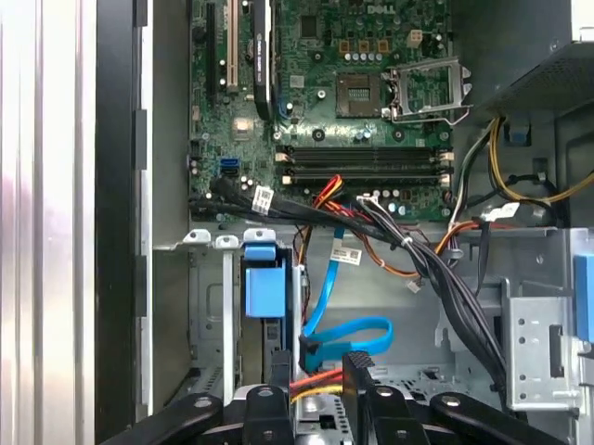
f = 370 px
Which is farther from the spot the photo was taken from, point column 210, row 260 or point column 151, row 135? point column 210, row 260
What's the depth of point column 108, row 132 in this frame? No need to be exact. around 185 mm
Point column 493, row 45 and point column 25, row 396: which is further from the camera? point column 25, row 396
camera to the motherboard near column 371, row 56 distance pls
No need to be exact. around 340 mm
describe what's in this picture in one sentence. a robot gripper reaches into an open desktop computer case with a circuit board, bundles of cables and metal brackets inside.
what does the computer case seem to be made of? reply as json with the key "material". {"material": "metal"}
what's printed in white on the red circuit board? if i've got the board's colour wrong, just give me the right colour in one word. green
